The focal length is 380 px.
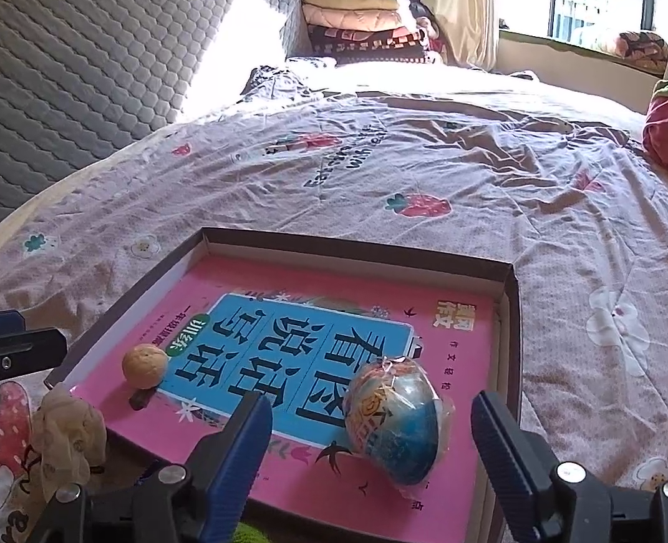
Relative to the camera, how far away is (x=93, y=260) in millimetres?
375

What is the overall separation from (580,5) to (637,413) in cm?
357.7

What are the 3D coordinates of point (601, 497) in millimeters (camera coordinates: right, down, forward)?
(53, 45, 53)

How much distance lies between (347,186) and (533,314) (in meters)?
0.288

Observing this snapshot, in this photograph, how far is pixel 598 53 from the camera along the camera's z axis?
6.138ft

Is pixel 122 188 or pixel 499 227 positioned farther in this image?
pixel 122 188

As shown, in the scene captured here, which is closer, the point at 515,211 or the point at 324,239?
the point at 324,239

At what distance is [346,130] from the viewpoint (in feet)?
2.158

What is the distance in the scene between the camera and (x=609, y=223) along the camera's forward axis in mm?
375

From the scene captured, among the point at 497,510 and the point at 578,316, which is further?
the point at 578,316

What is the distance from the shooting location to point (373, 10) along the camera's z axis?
1.517 meters

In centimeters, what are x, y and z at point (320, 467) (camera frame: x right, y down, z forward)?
(-0.9, 10.5, 18.8)

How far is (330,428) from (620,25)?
147.36 inches

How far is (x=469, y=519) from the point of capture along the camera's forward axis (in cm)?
14.9

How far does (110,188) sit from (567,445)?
2.243ft

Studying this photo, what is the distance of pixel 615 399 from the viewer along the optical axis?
194mm

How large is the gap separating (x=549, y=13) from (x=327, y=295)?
11.278ft

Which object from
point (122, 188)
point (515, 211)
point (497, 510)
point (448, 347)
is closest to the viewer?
point (497, 510)

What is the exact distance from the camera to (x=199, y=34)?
99.5cm

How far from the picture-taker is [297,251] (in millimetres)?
351

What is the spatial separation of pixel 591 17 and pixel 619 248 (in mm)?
3353

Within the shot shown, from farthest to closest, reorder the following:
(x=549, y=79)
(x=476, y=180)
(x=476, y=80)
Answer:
(x=549, y=79) → (x=476, y=80) → (x=476, y=180)

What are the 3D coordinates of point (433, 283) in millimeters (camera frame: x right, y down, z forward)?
(82, 10, 308)
